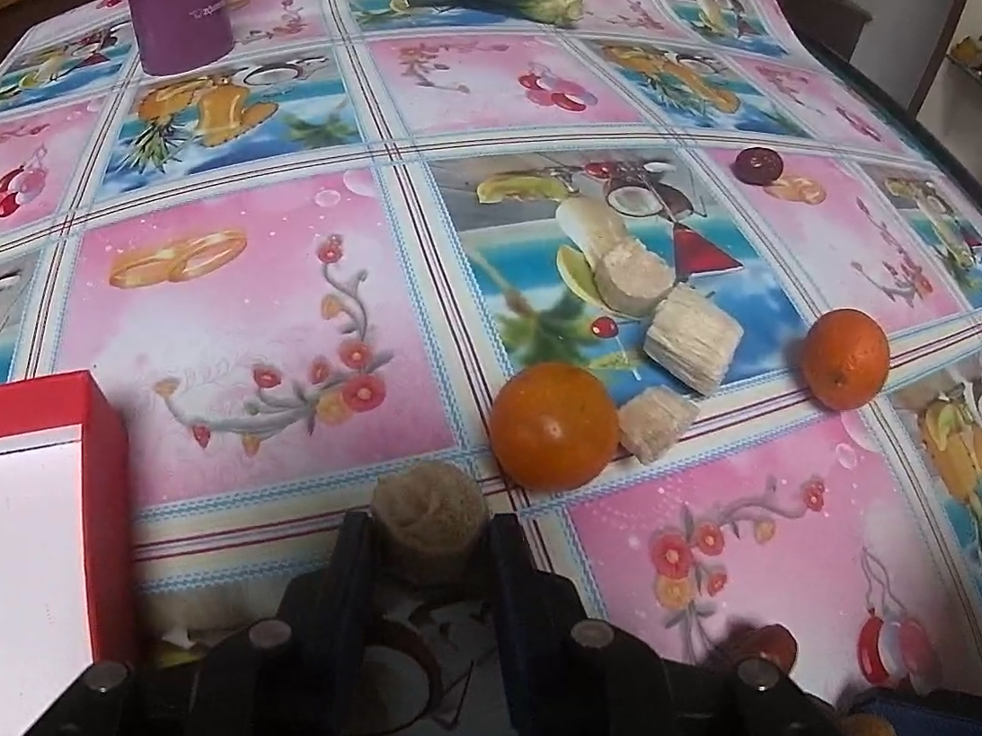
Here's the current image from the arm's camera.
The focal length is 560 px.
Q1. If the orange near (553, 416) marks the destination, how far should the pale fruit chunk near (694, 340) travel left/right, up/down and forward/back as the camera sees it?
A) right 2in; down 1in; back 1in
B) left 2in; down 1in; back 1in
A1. B) left 2in; down 1in; back 1in

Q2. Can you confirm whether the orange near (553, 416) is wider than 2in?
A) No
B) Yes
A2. A) No

